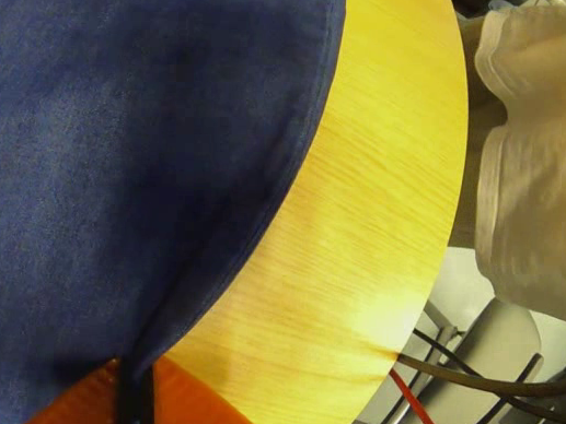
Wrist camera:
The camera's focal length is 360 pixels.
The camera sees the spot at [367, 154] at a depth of 7 in.
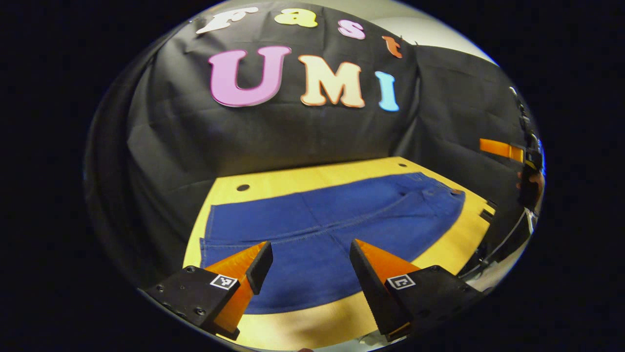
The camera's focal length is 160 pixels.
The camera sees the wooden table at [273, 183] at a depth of 24 in.
